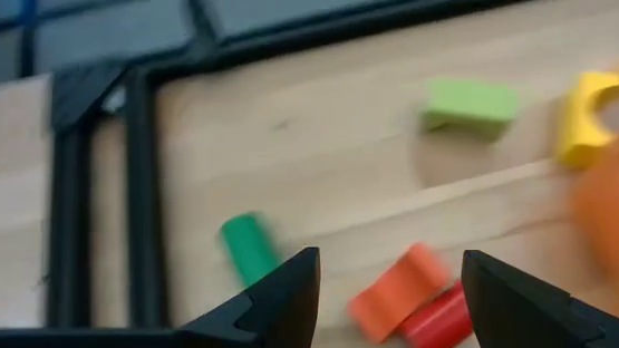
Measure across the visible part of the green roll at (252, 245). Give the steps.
Actual size ≈ 3.3 cm
Opposite edges: (227, 258), (271, 236)
Size in pixels = √((271 − 227)² + (258 − 236)²) = 49 px
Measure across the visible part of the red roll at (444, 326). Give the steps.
Actual size ≈ 2.9 cm
Opposite edges: (427, 304), (457, 344)
Size in pixels = √((457 − 427)² + (344 − 304)²) = 50 px
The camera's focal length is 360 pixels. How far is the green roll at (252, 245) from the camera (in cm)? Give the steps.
Distance from the camera = focal length × actual size / size in pixels = 360 × 3.3 / 49 = 24.2 cm
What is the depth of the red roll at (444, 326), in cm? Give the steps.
Distance from the camera = focal length × actual size / size in pixels = 360 × 2.9 / 50 = 20.9 cm
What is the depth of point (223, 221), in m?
0.27
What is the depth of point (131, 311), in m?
0.24
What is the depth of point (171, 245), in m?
0.27
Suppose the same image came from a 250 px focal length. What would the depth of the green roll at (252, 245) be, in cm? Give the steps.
Distance from the camera = focal length × actual size / size in pixels = 250 × 3.3 / 49 = 16.8 cm
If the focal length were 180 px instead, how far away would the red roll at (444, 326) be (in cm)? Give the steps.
Distance from the camera = focal length × actual size / size in pixels = 180 × 2.9 / 50 = 10.4 cm
